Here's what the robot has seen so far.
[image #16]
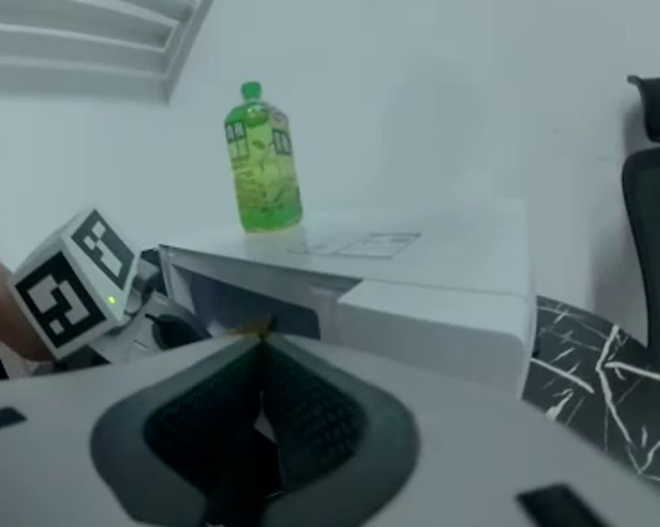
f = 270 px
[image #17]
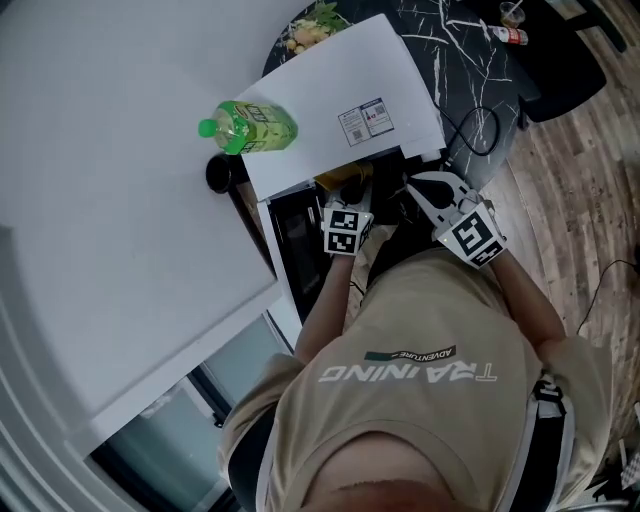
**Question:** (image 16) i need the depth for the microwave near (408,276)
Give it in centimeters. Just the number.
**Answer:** 15.1

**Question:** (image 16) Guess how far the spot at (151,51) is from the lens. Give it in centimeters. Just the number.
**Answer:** 95.8

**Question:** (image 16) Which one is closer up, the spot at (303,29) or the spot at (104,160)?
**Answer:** spot at (303,29)

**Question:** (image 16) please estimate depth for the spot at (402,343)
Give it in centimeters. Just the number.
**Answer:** 12.0

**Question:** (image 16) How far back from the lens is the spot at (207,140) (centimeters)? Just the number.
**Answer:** 102.6

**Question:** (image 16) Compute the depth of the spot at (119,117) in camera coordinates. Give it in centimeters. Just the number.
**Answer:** 90.7

